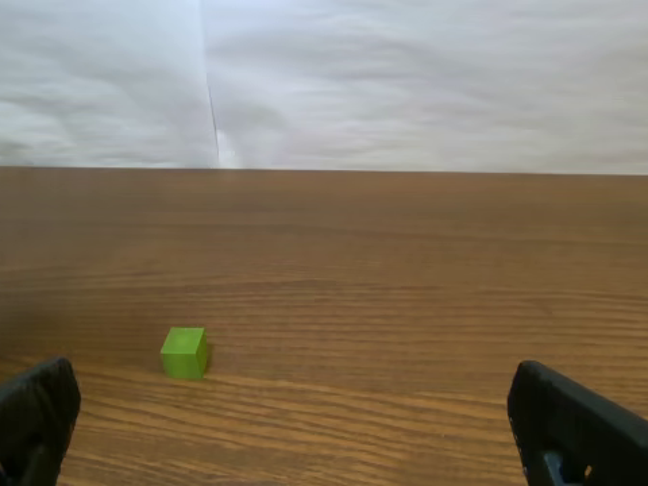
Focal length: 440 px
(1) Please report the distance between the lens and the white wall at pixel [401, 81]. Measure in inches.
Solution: 22.7 inches.
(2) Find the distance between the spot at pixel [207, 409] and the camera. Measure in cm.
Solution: 29.7 centimetres.
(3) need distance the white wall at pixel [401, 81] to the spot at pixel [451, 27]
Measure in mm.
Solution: 81 millimetres.
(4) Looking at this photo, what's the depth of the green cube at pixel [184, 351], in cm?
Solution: 31.3 centimetres.
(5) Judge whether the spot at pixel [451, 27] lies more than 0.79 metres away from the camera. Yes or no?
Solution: No.
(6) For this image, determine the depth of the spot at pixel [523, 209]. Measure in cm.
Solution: 54.1 centimetres.
